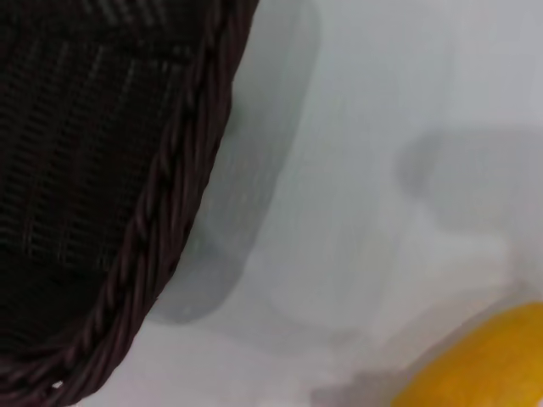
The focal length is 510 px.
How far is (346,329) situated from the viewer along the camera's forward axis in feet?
0.848

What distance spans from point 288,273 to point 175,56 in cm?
13.3

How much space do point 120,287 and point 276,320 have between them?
0.108 meters

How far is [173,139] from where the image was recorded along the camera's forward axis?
0.176 meters

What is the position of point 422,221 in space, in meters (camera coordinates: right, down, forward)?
(0.076, 0.009, 0.269)

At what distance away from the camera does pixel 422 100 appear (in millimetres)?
292

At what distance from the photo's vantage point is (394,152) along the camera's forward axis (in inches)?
11.15

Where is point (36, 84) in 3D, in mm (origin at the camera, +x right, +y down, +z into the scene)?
(-133, -67, 286)

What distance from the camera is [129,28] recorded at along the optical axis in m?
0.282

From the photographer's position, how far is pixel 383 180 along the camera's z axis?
0.279m

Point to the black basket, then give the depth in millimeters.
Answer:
(103, 170), 272 millimeters

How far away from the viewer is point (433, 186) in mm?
275

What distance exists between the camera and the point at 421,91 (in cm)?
29.3

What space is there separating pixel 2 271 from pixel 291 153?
15.9cm

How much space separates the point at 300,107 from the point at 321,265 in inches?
3.65
